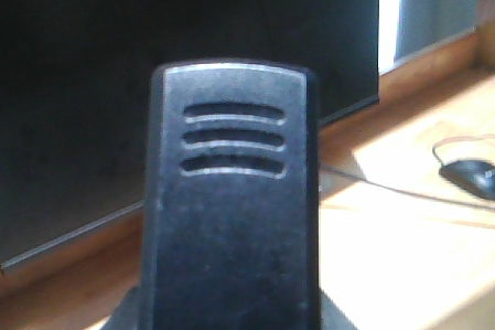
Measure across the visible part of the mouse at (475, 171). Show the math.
Real size ~ 5.3 cm
Edges: (466, 190), (481, 160)
Apparent size = sqrt((481 - 466)**2 + (190 - 160)**2) = 34 px
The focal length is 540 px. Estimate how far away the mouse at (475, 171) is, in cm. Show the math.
Distance = focal length * real size / apparent size = 540 * 5.3 / 34 = 84.2 cm
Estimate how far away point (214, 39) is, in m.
0.590
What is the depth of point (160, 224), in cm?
9.0
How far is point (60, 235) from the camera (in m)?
0.571
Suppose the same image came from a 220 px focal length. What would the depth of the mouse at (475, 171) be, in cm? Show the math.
Distance = focal length * real size / apparent size = 220 * 5.3 / 34 = 34.3 cm
